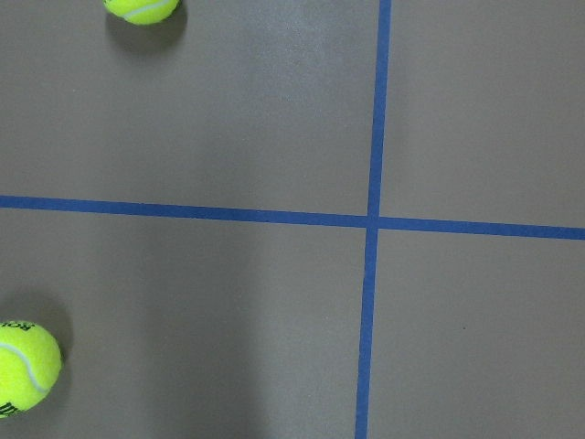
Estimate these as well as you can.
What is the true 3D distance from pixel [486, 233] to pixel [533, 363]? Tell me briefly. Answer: 4.6 inches or so.
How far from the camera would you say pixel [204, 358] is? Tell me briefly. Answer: Roughly 13.8 inches from the viewpoint.
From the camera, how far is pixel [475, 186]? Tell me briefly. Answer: 14.0 inches.
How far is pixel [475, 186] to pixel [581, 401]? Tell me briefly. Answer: Around 8.0 inches, point to point.
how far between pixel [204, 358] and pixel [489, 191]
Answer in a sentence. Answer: I'd say 10.9 inches.
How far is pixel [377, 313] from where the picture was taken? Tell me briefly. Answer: Estimated at 13.9 inches.
